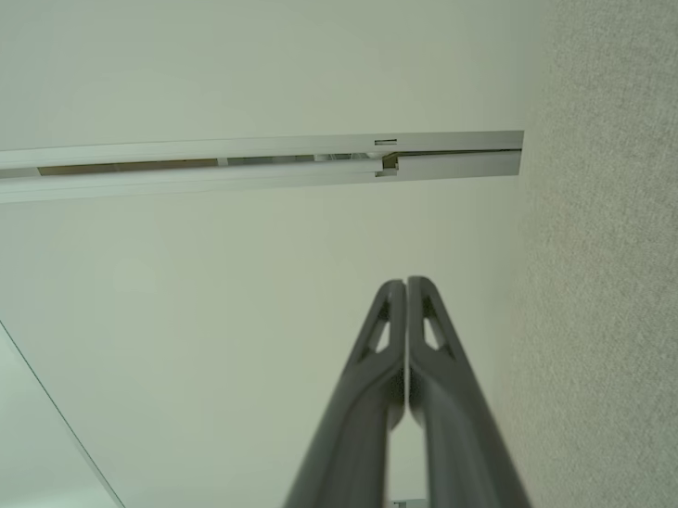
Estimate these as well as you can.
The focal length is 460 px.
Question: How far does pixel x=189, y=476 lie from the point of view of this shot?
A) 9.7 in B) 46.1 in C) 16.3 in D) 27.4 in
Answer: B

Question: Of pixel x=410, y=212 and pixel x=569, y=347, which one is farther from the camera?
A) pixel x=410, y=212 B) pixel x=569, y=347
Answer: A

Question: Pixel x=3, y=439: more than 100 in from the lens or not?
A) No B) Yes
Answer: A

